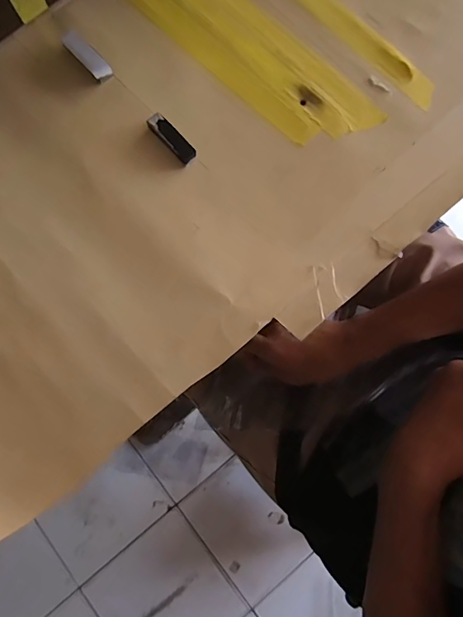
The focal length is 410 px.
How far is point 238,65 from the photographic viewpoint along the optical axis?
10.71 inches

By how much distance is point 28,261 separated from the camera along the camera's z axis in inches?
9.39

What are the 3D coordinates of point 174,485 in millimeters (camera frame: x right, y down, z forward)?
(-156, 481, 1115)

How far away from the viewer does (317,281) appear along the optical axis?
0.778 ft

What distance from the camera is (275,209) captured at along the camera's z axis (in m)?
0.25

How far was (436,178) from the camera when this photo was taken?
0.25m

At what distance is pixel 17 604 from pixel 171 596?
41.7cm

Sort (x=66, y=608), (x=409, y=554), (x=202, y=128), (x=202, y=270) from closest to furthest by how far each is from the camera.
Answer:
(x=202, y=270)
(x=202, y=128)
(x=409, y=554)
(x=66, y=608)

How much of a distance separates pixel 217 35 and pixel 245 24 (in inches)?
0.84

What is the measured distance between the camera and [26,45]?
28.1cm

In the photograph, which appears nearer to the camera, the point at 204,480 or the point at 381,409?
the point at 381,409

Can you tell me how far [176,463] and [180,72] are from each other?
1.05m

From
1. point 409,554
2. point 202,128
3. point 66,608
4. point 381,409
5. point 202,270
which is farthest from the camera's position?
point 66,608

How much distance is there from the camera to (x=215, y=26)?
278mm

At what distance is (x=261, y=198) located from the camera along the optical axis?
25.3cm

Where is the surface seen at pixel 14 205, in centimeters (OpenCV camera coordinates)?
(-13.1, -6.2, 24.7)

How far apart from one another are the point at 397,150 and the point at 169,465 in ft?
3.47

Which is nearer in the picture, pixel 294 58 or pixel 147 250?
pixel 147 250

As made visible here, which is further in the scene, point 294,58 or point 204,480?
point 204,480

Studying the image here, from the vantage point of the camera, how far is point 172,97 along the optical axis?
26.6 cm

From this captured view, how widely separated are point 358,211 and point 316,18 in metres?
0.14

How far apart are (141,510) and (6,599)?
0.44m

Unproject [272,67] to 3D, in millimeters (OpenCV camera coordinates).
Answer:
(27, -159, 271)
